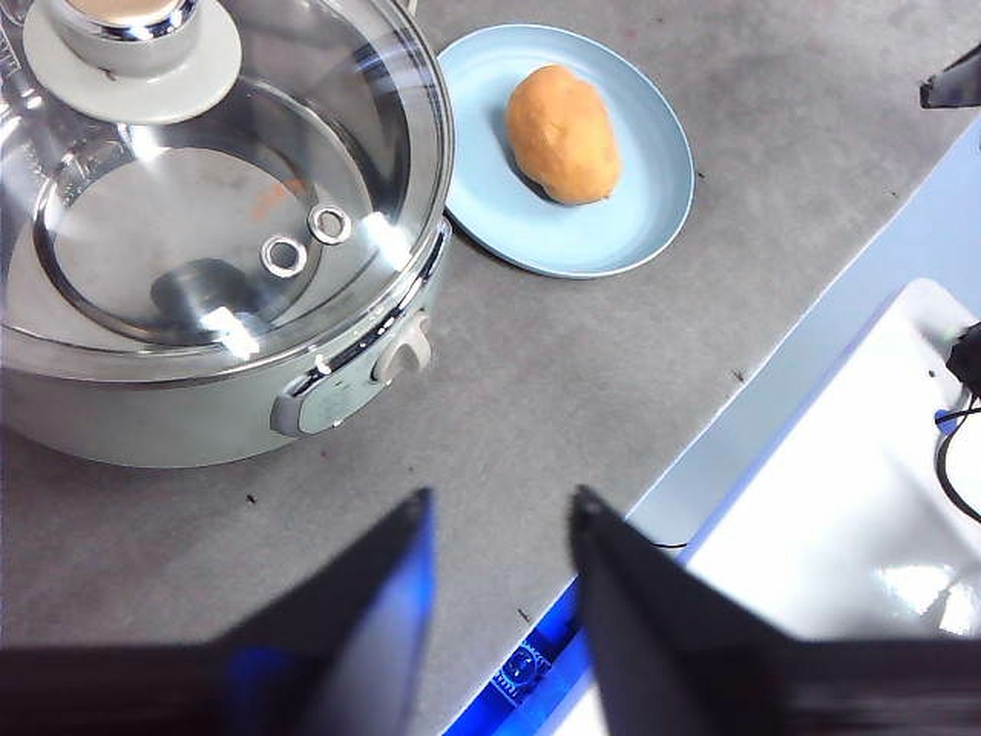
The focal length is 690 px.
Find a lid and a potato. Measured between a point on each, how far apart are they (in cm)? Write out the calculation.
Lid: at (209, 244), depth ~ 34.0 cm
Potato: at (560, 131), depth ~ 43.7 cm
Difference across the image ~ 20.0 cm
Depth difference = 43.7 - 34.0 = 9.7 cm
Straight-line distance = sqrt(difference across the image**2 + depth difference**2) = sqrt(20.0**2 + 9.7**2) = 22.2 cm
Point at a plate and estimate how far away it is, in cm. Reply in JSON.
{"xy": [601, 238], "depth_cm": 47.8}
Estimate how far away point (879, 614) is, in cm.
43.3
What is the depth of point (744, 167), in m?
0.54
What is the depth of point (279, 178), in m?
0.36
